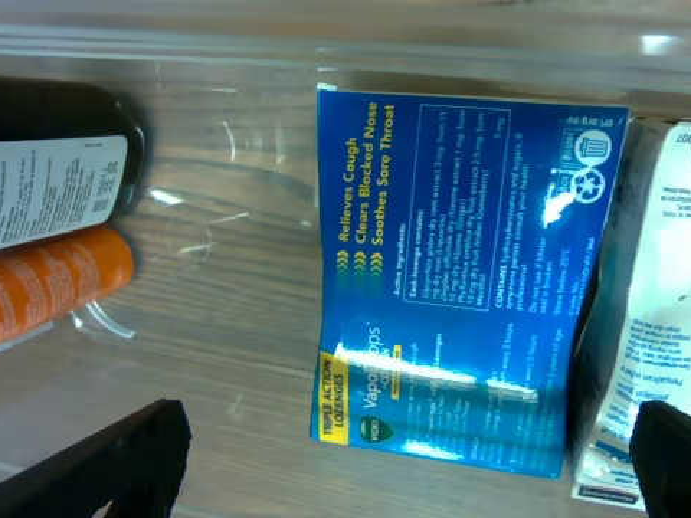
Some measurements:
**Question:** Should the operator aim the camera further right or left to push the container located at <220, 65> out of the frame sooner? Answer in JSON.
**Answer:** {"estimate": "right"}

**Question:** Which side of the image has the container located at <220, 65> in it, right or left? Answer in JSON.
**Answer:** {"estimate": "left"}

